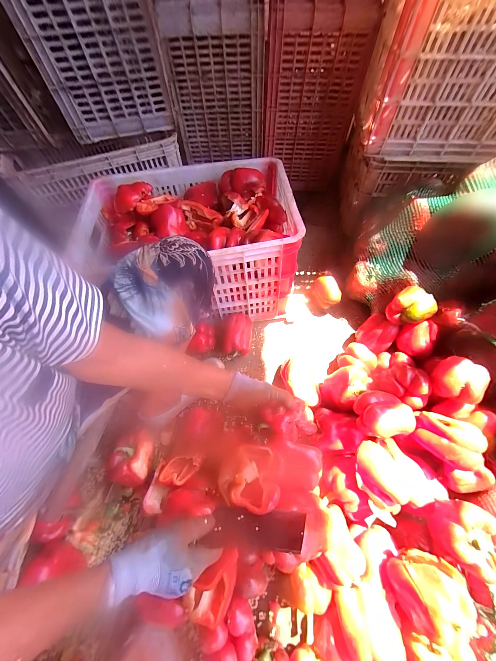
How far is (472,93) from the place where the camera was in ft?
1.86

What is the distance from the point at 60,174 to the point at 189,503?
0.93 metres

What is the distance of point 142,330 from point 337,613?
0.59m

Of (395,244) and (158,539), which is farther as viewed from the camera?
(395,244)

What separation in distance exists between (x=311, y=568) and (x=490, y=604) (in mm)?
292

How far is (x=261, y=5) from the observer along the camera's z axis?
652mm

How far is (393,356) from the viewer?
24.32 inches

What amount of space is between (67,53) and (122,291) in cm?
65.8

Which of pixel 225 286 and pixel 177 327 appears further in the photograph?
pixel 225 286

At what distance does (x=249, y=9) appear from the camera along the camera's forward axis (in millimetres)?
599

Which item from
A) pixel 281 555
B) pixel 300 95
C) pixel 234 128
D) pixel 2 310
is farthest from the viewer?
pixel 234 128

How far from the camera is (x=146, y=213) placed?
0.64m

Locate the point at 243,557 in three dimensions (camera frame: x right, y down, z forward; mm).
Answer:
(-7, 402, 431)

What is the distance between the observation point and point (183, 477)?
0.50 meters

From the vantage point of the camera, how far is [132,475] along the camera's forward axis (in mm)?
508

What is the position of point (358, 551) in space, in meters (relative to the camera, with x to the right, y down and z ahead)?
(0.198, 0.398, 0.438)

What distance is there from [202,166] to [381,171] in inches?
20.67

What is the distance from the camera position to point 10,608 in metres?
0.25

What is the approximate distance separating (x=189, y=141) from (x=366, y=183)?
65.1 cm

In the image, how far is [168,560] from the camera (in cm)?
31.0

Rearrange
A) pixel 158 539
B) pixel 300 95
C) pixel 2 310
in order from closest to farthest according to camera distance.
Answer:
pixel 2 310 → pixel 158 539 → pixel 300 95

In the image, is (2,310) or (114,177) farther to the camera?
(114,177)

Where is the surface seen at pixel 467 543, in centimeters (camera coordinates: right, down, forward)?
(34.7, 33.6, 38.4)
